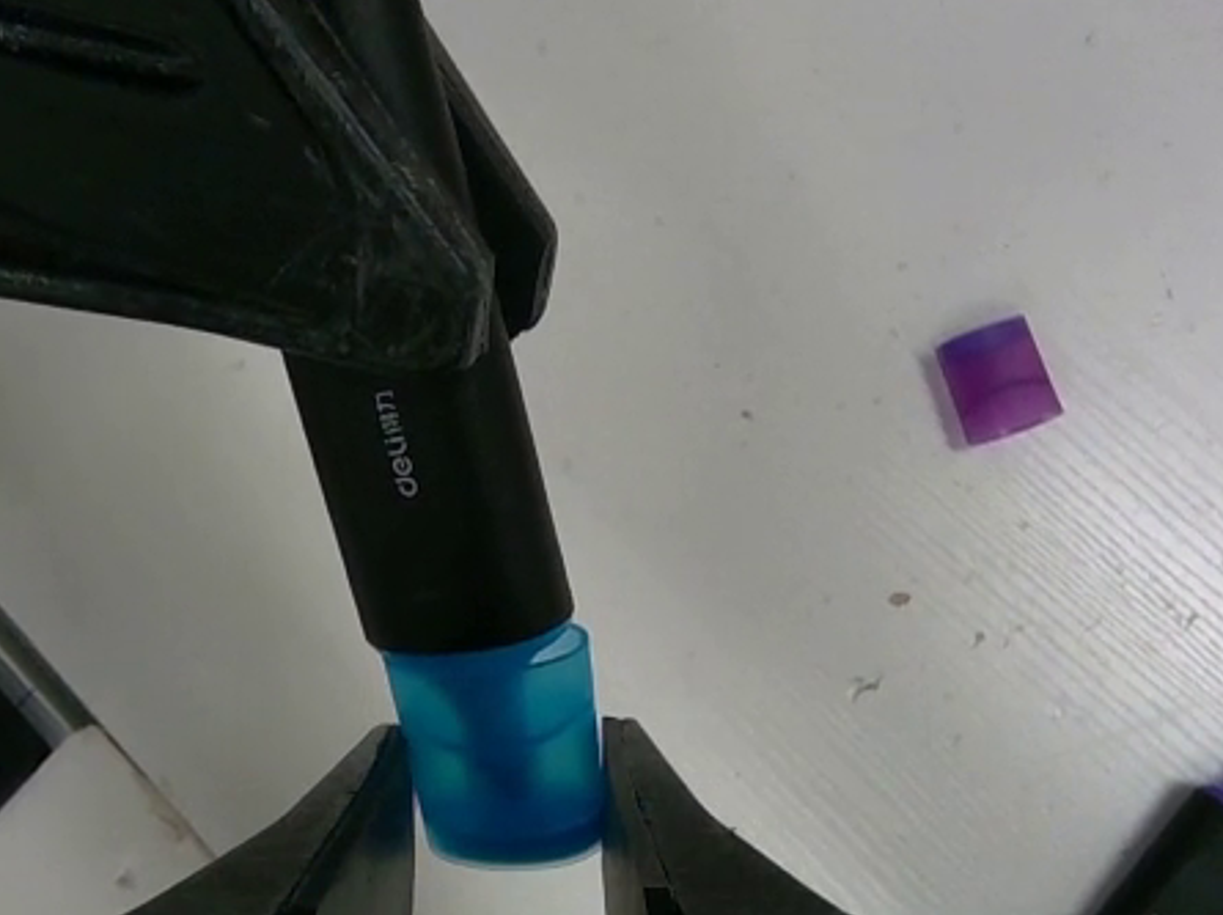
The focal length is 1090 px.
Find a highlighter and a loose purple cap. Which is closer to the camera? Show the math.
Highlighter: pixel (430, 487), depth ≈ 12.0 cm
Loose purple cap: pixel (999, 377), depth ≈ 30.0 cm
Comparison: 12.0 < 30.0
Answer: highlighter
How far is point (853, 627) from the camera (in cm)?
31.6
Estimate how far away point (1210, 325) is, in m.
0.304
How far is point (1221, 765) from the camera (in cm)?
29.8
